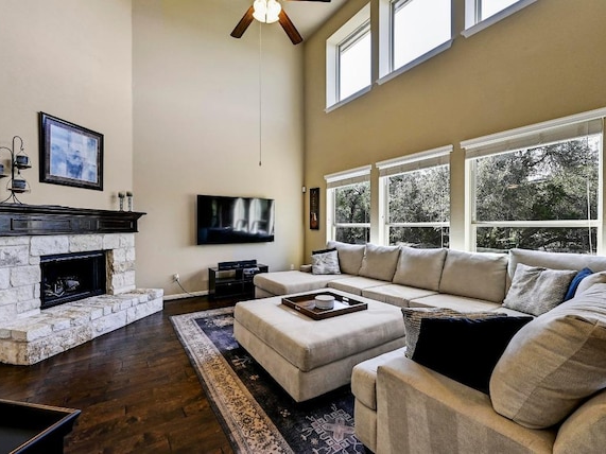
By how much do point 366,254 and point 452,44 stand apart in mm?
2757

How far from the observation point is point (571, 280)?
223 centimetres

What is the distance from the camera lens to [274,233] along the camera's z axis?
5.75 meters

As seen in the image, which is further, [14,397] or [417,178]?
[417,178]

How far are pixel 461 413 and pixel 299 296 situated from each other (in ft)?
6.41

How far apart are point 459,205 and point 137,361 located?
369 centimetres

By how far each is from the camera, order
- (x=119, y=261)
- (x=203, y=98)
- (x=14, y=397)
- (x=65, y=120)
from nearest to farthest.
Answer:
(x=14, y=397), (x=65, y=120), (x=119, y=261), (x=203, y=98)

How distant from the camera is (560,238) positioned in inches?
113

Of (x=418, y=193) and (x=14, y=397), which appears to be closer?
(x=14, y=397)

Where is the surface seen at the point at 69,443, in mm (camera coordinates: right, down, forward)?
(-1271, 1181, 1643)

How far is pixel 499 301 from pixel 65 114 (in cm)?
496

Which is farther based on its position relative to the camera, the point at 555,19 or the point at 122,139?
the point at 122,139

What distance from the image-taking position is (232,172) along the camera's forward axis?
5.30 meters

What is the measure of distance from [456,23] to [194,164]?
4.04m

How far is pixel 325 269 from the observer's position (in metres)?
4.43

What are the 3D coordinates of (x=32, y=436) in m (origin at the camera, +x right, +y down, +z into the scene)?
(-0.92, 0.71, 1.02)

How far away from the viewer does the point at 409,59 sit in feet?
14.0

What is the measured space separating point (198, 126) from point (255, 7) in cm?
222

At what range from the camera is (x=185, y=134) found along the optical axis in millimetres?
4858

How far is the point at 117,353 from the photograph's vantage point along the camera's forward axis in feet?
9.19

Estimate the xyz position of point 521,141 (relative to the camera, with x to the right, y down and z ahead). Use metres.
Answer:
(2.15, -0.84, 3.00)

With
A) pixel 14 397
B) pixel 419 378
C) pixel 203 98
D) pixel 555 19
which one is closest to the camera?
pixel 419 378

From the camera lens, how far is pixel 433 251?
353cm
